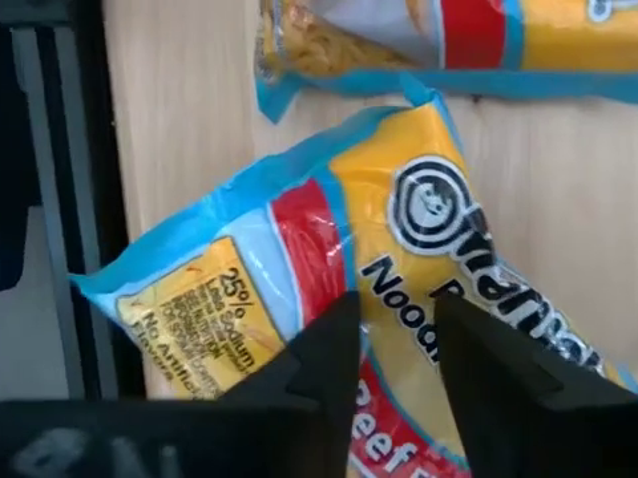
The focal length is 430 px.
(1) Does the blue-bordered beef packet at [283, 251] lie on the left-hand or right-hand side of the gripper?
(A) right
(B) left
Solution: B
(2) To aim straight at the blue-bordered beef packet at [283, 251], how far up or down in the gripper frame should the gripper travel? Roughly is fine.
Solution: 2 cm up
